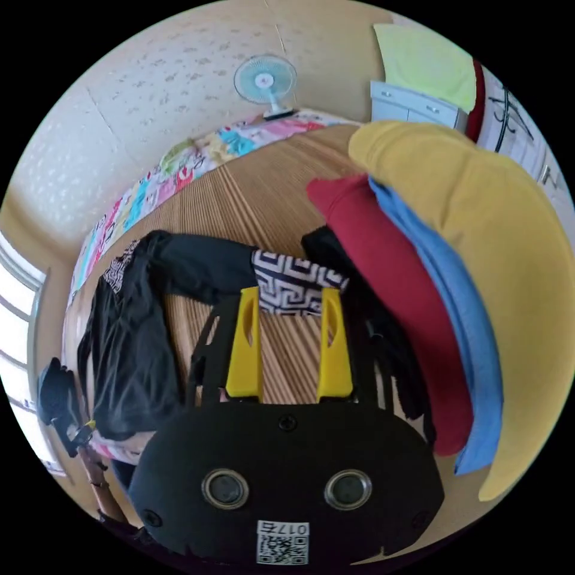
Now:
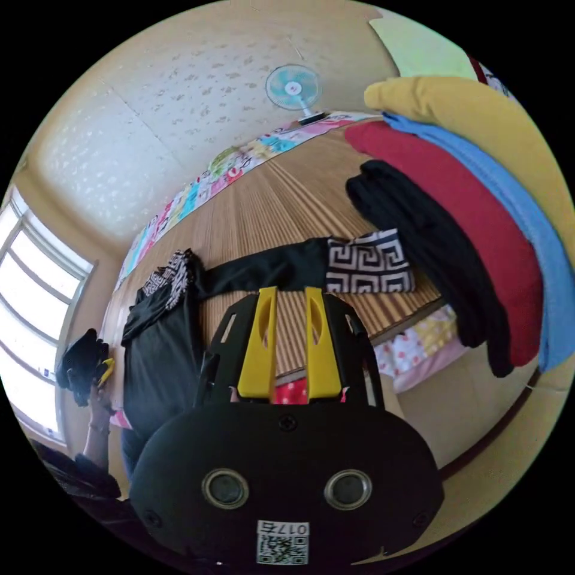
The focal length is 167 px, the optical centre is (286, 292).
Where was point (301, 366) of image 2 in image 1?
hidden
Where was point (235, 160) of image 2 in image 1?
[188, 158]
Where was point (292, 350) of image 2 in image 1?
hidden
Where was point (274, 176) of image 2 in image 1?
[223, 191]
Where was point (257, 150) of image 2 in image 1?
[213, 146]
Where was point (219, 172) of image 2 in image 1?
[170, 171]
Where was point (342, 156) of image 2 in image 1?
[303, 175]
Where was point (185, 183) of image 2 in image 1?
[135, 179]
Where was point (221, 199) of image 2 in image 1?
[167, 210]
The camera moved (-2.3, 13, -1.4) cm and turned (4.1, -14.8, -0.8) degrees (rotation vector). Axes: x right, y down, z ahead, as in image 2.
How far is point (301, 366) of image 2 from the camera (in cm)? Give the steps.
Same point in image 1: hidden, so can't triangulate
Depth ≈ 19.7 cm
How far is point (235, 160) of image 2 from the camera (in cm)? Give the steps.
Same point in image 1: (188, 158)
Lens distortion: too large to triangulate
Depth ≈ 82.6 cm
